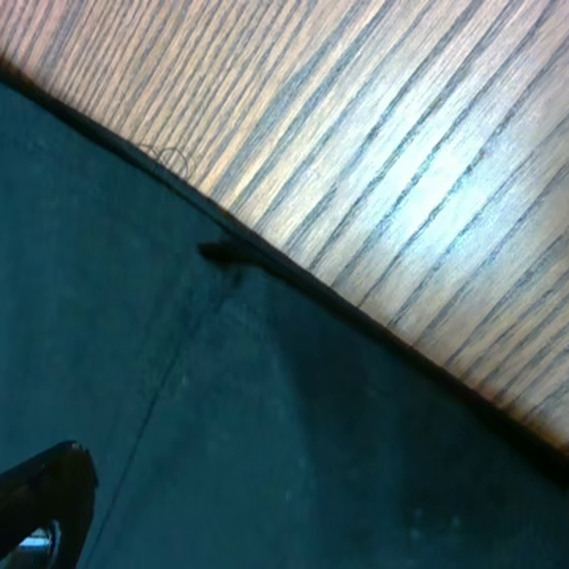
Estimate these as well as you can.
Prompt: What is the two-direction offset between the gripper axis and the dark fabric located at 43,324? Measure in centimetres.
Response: The alignment correction needed for the dark fabric located at 43,324 in the gripper frame is 11.4 cm to the left and 2.7 cm down.

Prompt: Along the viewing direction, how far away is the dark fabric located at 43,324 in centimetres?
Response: The camera is 20.1 cm from the dark fabric located at 43,324.

